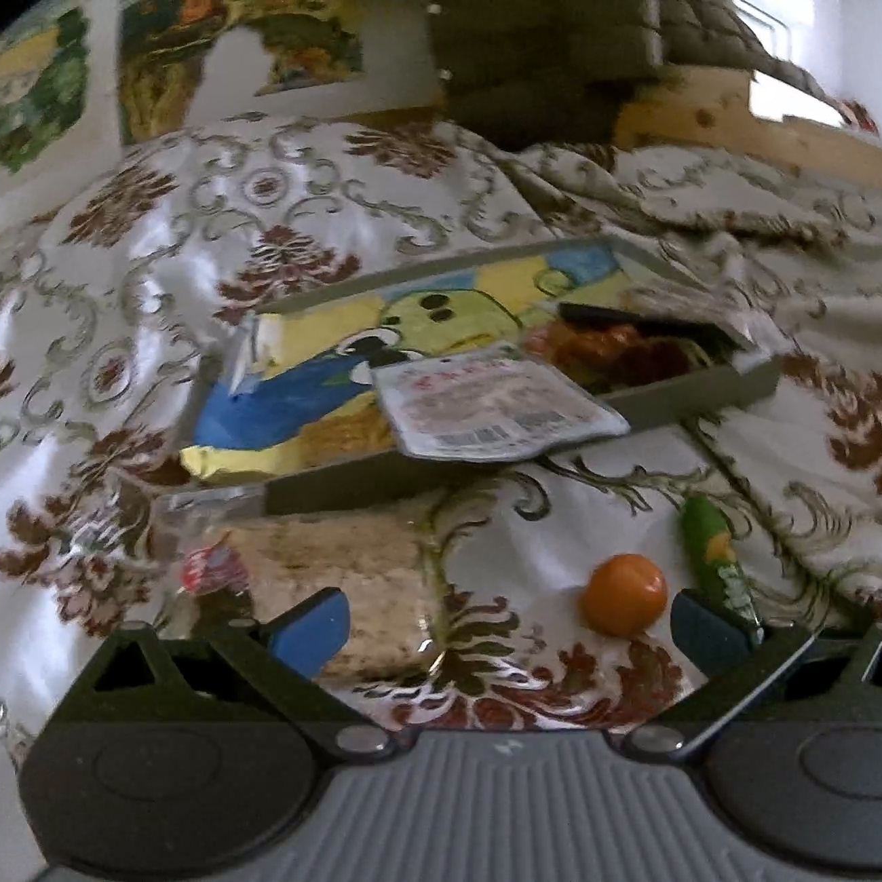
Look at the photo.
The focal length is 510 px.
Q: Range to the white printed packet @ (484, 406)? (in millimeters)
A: Approximately 248 millimeters
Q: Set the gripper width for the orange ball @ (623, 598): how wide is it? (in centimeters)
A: Approximately 3.6 centimeters
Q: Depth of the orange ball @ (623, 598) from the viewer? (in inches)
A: Approximately 7.6 inches
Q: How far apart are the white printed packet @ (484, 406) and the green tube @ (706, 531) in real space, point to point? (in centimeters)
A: Approximately 12.3 centimeters
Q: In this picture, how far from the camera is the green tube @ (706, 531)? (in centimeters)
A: Approximately 22.0 centimeters
